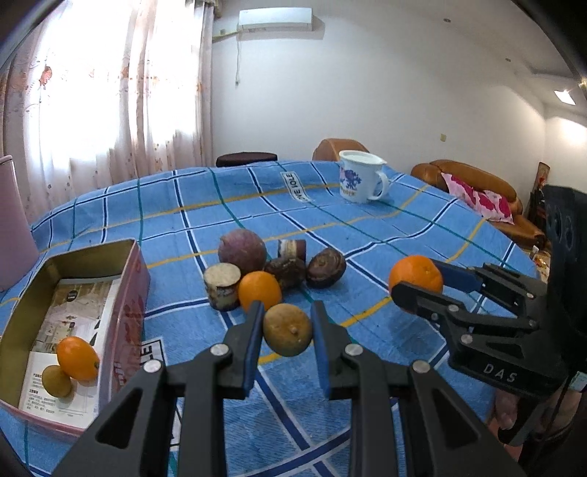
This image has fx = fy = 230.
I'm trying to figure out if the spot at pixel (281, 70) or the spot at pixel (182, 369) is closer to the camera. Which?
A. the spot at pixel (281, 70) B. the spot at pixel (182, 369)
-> B
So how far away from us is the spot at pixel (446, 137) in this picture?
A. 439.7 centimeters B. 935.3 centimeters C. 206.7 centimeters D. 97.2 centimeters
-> C
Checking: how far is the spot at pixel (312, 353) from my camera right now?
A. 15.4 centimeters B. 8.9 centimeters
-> A
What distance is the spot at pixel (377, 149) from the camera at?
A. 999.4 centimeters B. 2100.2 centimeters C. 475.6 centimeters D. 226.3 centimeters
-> D
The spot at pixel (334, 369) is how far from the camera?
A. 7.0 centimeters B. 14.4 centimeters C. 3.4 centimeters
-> A
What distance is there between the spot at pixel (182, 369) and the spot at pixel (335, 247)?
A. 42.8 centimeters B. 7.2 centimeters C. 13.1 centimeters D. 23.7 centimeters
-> D
